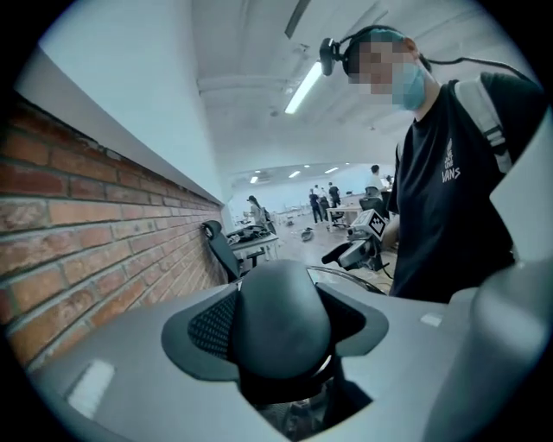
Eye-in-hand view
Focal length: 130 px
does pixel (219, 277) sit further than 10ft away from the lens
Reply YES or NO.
NO
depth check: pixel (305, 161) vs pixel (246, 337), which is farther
pixel (305, 161)
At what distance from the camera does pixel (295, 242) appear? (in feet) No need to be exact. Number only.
12
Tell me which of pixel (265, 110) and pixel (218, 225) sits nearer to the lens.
pixel (218, 225)
